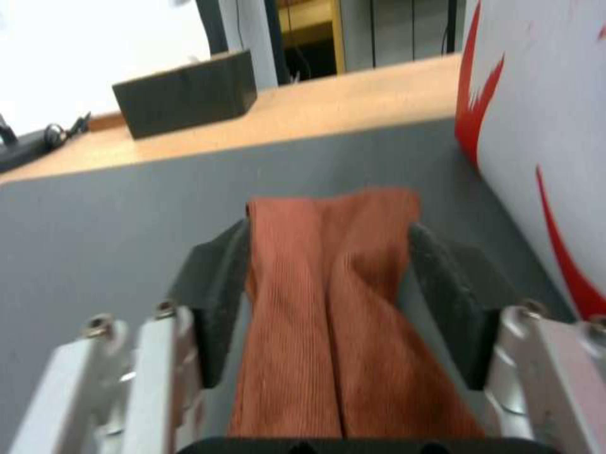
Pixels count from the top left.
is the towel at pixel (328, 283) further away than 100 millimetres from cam yes
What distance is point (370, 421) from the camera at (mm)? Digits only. 104
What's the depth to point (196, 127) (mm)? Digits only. 554
